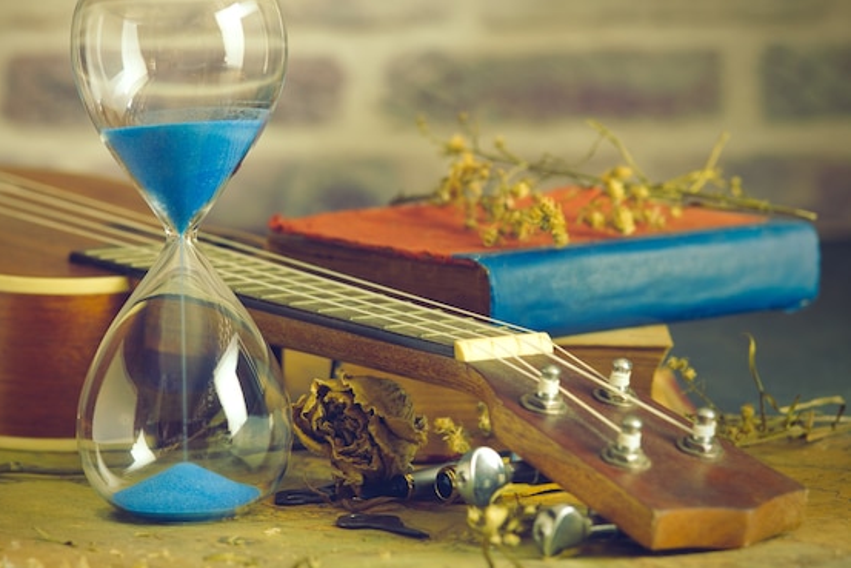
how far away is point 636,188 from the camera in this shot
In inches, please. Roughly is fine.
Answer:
32
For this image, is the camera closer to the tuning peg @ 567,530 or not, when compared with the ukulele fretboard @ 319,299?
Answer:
Yep
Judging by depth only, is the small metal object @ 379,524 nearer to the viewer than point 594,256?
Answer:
Yep
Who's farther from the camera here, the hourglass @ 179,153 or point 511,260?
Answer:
point 511,260
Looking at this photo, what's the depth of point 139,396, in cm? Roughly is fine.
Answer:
65
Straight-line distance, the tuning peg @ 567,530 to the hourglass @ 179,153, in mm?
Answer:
151
